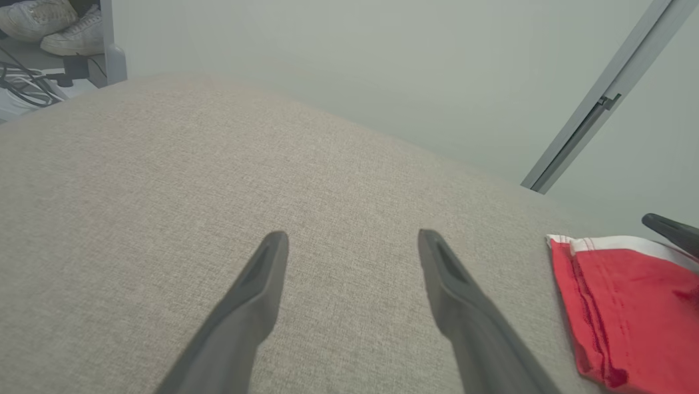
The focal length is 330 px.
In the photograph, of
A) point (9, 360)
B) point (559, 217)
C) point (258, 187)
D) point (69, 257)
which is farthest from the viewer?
point (559, 217)

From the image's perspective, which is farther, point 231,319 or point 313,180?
point 313,180

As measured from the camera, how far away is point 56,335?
143mm

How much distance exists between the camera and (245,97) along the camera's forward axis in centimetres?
40.4

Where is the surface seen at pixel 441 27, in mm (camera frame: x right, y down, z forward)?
(168, -310, 607)

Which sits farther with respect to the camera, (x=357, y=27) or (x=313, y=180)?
(x=357, y=27)

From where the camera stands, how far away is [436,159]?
0.420 metres

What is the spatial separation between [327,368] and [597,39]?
2.345ft

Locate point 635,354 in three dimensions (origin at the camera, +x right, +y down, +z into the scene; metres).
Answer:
(0.182, 0.100, 0.191)

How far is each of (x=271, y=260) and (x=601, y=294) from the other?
0.855 feet

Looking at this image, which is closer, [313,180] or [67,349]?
[67,349]

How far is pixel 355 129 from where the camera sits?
0.416 m

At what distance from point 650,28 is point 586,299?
0.602m

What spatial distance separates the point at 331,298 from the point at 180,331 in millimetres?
81

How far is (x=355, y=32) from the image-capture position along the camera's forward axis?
25.02 inches

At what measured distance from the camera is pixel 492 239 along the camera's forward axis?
0.288 metres

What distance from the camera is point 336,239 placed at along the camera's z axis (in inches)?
9.13

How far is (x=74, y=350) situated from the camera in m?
0.140

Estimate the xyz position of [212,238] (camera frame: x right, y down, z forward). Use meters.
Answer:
(-0.086, 0.026, 0.206)

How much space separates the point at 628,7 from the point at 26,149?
82.2 centimetres

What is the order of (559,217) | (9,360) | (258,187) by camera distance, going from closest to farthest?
(9,360) → (258,187) → (559,217)

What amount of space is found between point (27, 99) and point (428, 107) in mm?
1070

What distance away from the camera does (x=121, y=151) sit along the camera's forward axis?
252 millimetres
